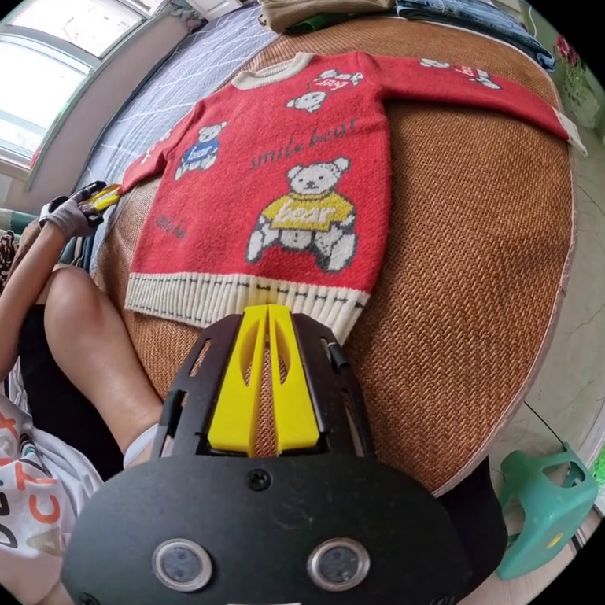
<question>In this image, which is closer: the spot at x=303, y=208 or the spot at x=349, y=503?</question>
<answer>spot at x=349, y=503</answer>
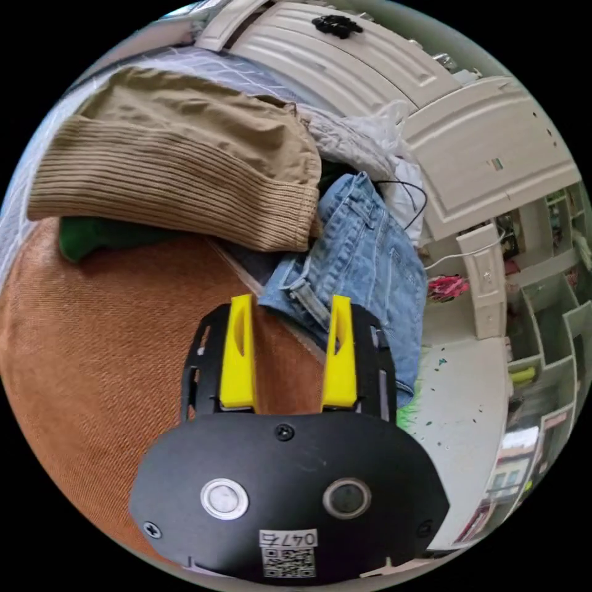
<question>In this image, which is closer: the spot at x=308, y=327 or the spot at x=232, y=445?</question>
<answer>spot at x=232, y=445</answer>
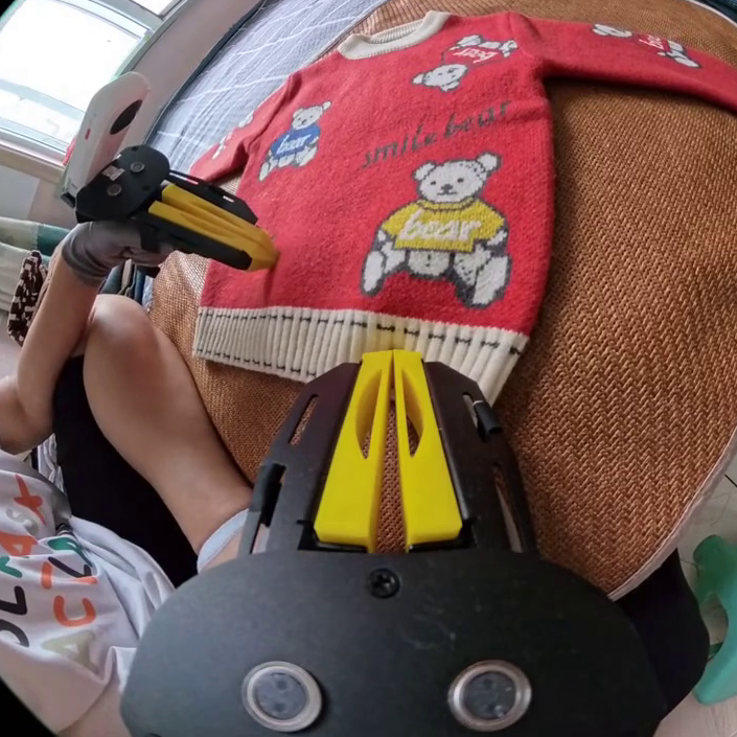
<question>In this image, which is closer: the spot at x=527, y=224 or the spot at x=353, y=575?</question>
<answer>spot at x=353, y=575</answer>
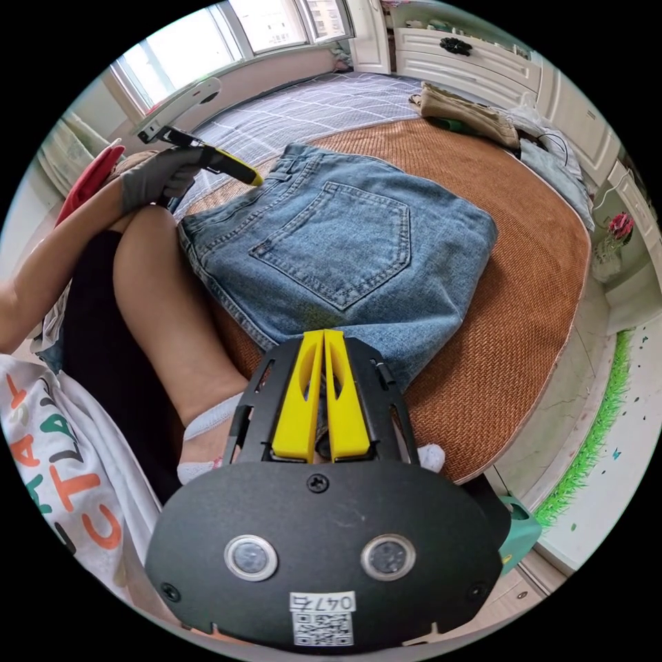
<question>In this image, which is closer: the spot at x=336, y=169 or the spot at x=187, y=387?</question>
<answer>spot at x=187, y=387</answer>
